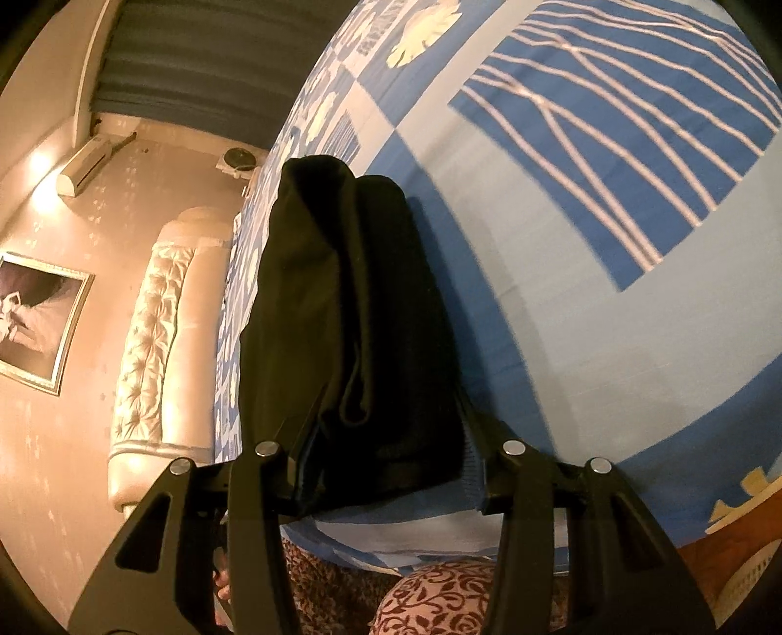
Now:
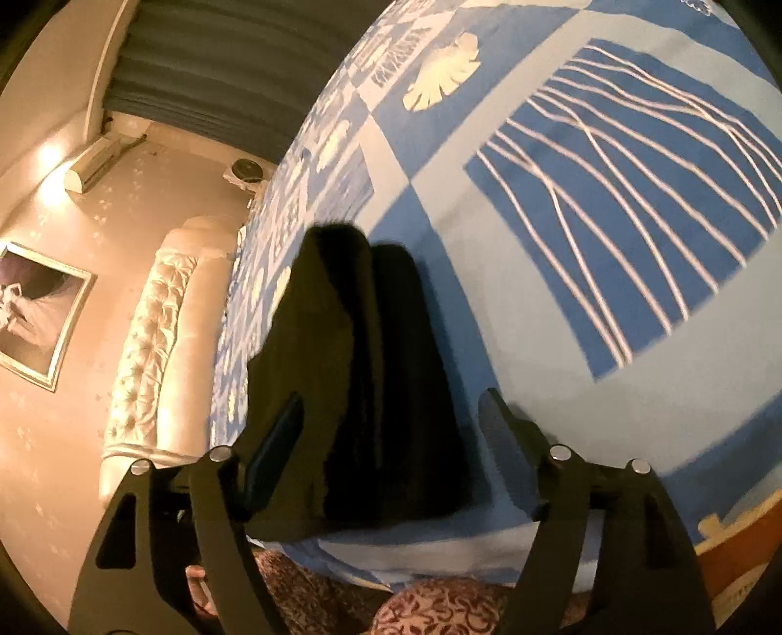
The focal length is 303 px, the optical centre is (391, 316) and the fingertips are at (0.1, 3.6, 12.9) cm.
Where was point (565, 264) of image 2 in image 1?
[567, 172]
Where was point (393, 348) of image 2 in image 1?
[382, 284]
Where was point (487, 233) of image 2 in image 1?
[478, 158]
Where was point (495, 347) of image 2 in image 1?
[499, 272]
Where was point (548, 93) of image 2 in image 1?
[530, 24]
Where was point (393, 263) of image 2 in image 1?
[379, 190]
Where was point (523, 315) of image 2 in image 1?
[526, 232]
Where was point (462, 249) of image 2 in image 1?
[454, 179]
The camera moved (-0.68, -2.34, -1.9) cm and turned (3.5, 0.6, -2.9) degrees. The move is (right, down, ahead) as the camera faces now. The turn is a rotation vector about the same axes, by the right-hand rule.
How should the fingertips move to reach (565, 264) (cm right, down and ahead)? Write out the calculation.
Match in image 1: (567, 172)
Lens distortion: too large to triangulate
Depth by eye: about 11.3 cm
Right of the camera: about 7.5 cm
Down from the camera: about -2.2 cm
From the fingertips = (right, down, depth) - fingertips = (7.5, -2.2, 11.3) - (0.1, 3.6, 12.9) = (7.4, -5.8, -1.6) cm
Would the fingertips close on that exact spot? no
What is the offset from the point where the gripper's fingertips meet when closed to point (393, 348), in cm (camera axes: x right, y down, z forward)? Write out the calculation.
Match in image 1: (382, 284)
Lens distortion: small
Without the rotation = (382, 284) rotated by (-3.5, -0.6, 2.9) degrees = (380, 302)
Parallax in y = 302 - 348 = -46 px
Pixels from centre = 302 - 316 = -14 px
Depth = (focal length * move down - pixels from centre * move ahead) / parallax = (303 * (-2.34) - (-14) * (-1.9)) / (-46) = (-709.02 - 26.6) / (-46) = -735.62 / (-46) = 16.0 cm
Right of the camera = (x - centre x) * depth / focal length = (393 - 391) * 16.0 / 303 = 0.1 cm
Down from the camera = (y - centre y) * depth / focal length = (348 - 316) * 16.0 / 303 = 1.7 cm
From the fingertips = (right, down, depth) - fingertips = (0.1, 1.7, 16.0) - (0.1, 3.6, 12.9) = (0.0, -1.9, 3.1) cm
Would the fingertips close on that exact spot? no
